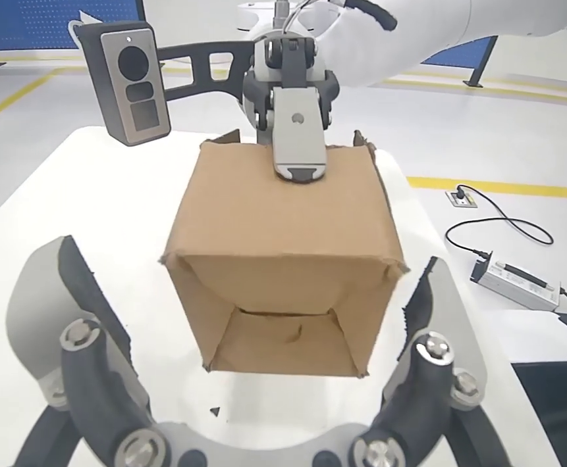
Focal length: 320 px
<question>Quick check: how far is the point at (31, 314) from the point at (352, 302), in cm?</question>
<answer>9.8 centimeters</answer>
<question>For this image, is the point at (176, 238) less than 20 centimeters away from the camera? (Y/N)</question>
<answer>Y</answer>
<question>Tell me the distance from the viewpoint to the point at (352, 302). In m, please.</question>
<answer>0.115 meters</answer>
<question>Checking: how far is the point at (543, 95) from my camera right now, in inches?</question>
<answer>111.6 inches</answer>
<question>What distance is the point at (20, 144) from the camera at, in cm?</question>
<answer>164.2 centimeters</answer>
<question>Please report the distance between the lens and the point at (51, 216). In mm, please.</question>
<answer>382 millimeters</answer>
